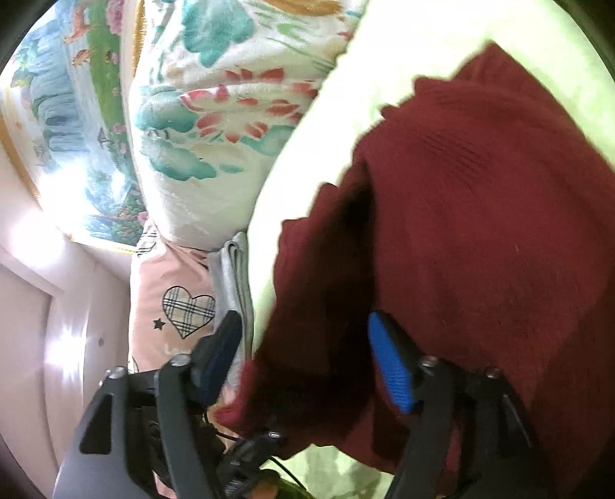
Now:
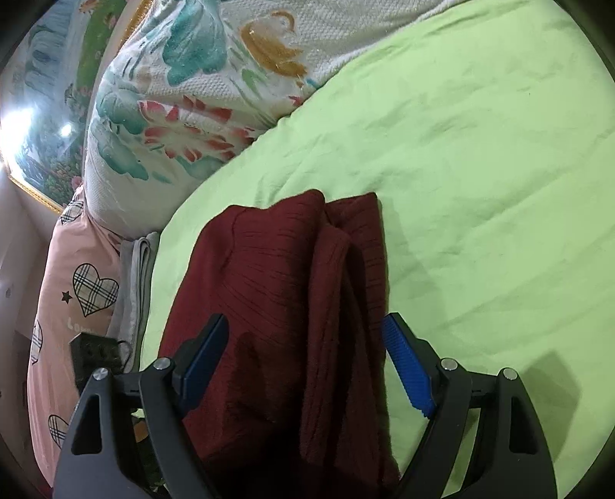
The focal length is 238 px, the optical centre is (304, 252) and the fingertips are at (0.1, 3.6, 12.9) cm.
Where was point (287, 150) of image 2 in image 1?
[361, 81]
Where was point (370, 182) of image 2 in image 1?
[479, 41]
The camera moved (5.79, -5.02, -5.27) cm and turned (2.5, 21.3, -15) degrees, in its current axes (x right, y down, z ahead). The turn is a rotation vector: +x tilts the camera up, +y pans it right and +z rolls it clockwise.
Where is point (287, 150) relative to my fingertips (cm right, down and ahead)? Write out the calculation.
Match in image 1: (361, 81)
Lens distortion: too large to triangulate
Estimated depth ≈ 27.5 cm
Right of the camera ≈ -2.1 cm
Down from the camera ≈ -12.8 cm
Offset = (right, down, depth) − fingertips = (-2.1, -12.8, 27.5) − (0.1, 3.6, 12.9) = (-2.2, -16.4, 14.6) cm
Would the fingertips close on that exact spot? no
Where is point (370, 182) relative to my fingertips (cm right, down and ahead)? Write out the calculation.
Match in image 1: (479, 41)
Lens distortion: too large to triangulate
Estimated depth ≈ 17.0 cm
Right of the camera ≈ 5.0 cm
Down from the camera ≈ -5.4 cm
Offset = (right, down, depth) − fingertips = (5.0, -5.4, 17.0) − (0.1, 3.6, 12.9) = (4.9, -9.0, 4.1) cm
Would the fingertips close on that exact spot? no
